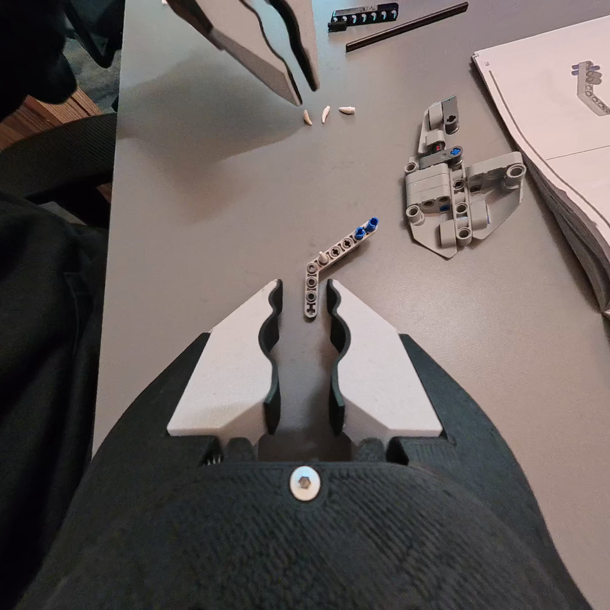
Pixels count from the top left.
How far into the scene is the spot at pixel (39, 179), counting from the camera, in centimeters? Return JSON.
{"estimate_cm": 28.3}
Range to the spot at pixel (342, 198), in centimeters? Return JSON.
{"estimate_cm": 17.3}
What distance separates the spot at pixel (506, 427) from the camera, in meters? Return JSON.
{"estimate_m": 0.120}
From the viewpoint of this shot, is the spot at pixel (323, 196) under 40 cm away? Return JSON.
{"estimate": true}
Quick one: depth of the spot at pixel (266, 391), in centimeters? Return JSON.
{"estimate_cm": 7.2}
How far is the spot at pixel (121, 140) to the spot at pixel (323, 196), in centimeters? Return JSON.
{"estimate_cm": 20.0}
